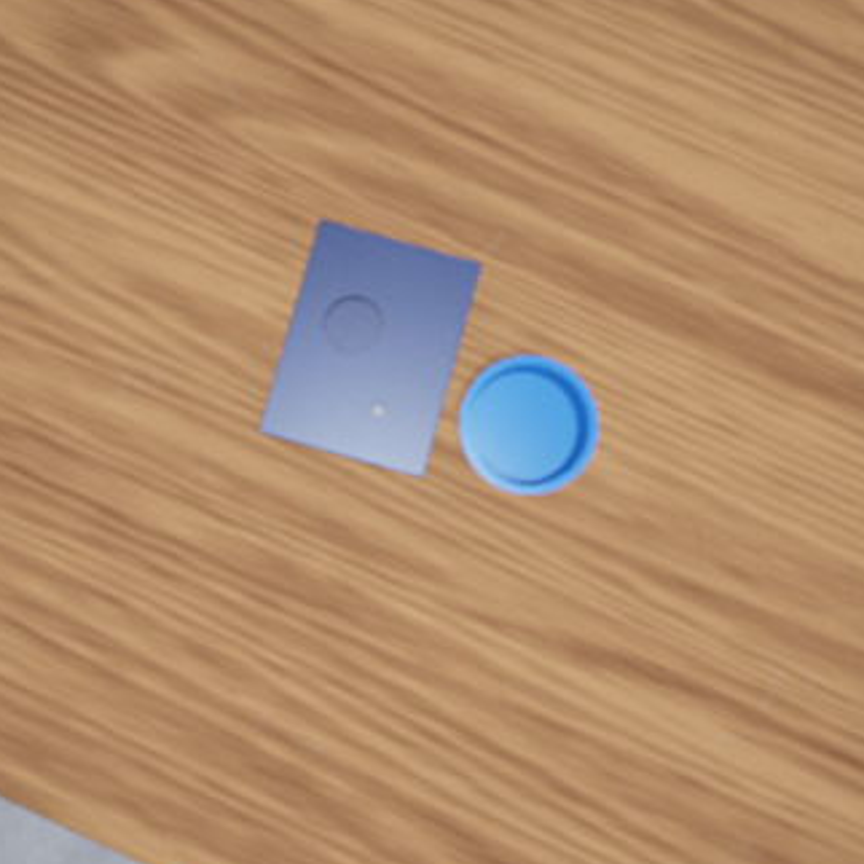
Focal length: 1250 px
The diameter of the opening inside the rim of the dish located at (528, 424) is 6.0 cm.
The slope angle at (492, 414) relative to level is 0°.
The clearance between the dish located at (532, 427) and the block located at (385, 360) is 0.9 cm.
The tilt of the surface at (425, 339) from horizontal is 0°.
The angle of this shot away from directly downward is 4°.
